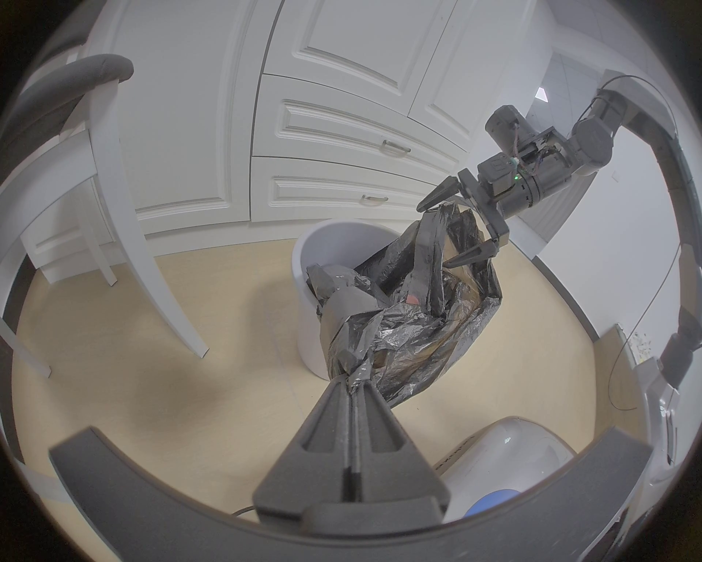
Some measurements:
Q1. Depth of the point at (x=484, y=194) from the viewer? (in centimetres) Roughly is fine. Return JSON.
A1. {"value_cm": 19}

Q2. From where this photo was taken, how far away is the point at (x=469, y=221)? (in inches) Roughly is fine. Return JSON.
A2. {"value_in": 9}

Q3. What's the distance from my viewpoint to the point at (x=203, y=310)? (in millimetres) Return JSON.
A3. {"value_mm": 360}

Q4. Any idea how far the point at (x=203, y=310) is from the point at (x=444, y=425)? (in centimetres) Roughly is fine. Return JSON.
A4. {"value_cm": 60}

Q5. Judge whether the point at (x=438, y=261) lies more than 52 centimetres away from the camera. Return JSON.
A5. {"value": false}

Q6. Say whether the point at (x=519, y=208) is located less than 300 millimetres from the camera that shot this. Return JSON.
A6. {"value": true}

